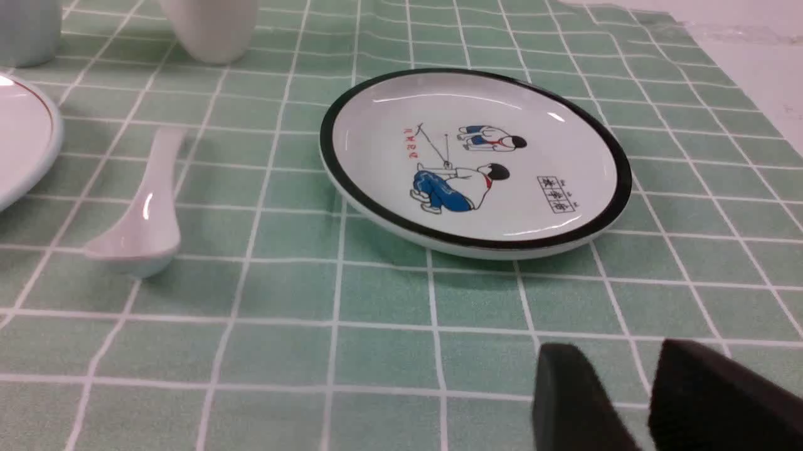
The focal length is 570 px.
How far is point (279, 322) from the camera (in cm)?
26.9
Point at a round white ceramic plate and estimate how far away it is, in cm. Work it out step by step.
Position in the image: (473, 163)
Endpoints: (319, 135), (630, 193)
Size in the image = sqrt((630 - 319)**2 + (193 - 135)**2) = 316 px
Real size ~ 18.9 cm
Depth = focal length * real size / size in the image = 570 * 18.9 / 316 = 34.1 cm
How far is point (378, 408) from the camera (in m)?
0.242
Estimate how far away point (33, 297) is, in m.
0.265
